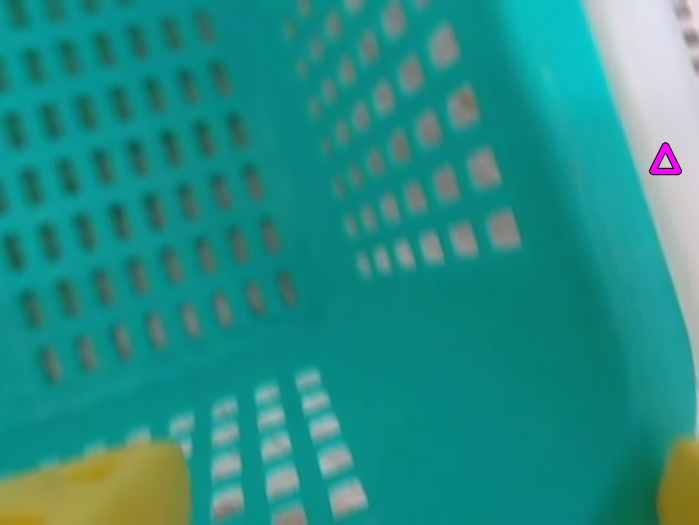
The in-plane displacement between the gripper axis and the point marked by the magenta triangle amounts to 7.4 cm right and 0.2 cm up.
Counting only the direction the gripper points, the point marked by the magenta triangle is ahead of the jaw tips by 12.6 cm.
